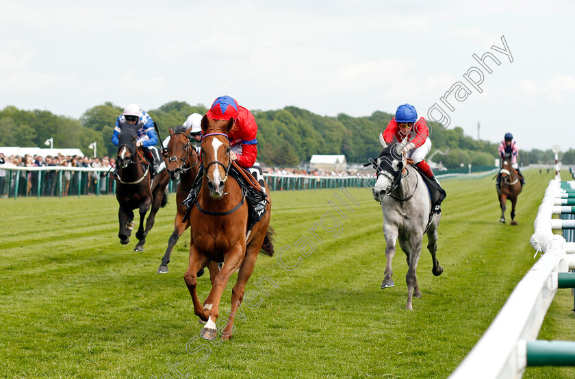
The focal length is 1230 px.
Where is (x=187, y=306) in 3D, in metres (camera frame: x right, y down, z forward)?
(-1.04, 1.21, 12.77)

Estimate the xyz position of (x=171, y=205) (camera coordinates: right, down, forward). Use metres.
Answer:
(-3.87, 0.55, 41.06)

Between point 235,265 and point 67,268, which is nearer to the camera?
point 235,265

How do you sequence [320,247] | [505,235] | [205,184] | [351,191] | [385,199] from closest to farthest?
[205,184] → [385,199] → [320,247] → [505,235] → [351,191]

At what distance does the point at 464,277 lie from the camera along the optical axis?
682 inches

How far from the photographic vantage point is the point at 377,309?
43.0ft

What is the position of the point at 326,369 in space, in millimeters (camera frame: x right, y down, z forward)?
(276, 1286, 8805)

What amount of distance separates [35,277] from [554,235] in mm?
9957

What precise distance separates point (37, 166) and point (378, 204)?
561 inches

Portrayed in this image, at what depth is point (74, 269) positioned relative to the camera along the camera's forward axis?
16.9 metres

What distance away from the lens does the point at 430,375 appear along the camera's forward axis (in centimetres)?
867

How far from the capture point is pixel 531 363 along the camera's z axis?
3.13 metres

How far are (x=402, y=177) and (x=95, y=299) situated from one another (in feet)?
11.7

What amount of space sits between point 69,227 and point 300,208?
54.2ft

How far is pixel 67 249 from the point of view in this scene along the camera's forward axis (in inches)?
817

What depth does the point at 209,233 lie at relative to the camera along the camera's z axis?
9922 millimetres

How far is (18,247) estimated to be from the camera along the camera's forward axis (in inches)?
811

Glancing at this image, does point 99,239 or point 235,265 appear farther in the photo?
point 99,239

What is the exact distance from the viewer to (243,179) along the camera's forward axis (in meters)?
10.7

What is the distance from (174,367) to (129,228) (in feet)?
31.1

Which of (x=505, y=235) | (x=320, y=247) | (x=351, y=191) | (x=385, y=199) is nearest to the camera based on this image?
(x=385, y=199)

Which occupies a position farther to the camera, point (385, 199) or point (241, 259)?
point (385, 199)

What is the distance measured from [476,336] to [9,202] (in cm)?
2823
